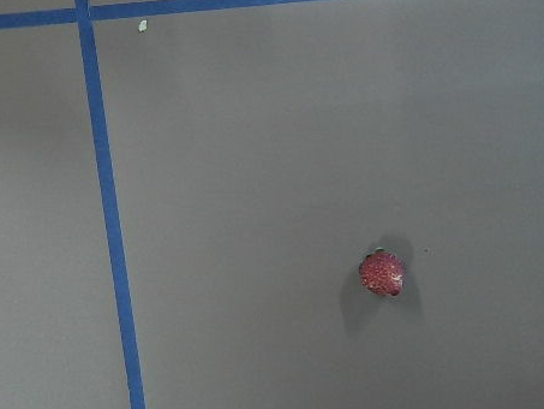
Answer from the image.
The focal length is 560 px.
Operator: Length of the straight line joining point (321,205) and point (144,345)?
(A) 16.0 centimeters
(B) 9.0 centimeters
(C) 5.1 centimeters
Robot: A
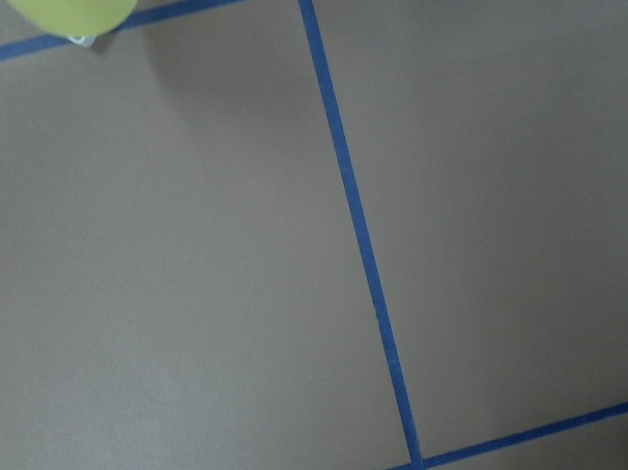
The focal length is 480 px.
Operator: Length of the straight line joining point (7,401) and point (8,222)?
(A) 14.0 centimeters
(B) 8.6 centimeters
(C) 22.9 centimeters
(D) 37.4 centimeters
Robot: A
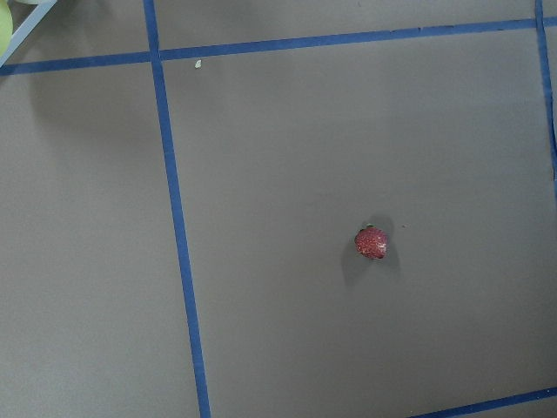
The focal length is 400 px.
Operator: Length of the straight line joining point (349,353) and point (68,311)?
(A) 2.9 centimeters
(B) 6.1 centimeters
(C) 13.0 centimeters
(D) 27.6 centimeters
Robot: D
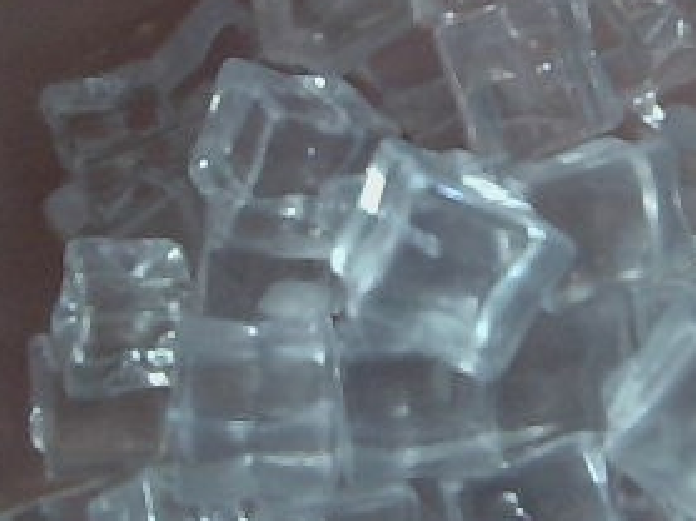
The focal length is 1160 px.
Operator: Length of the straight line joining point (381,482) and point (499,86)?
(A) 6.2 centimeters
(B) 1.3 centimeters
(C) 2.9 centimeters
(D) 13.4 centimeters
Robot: A
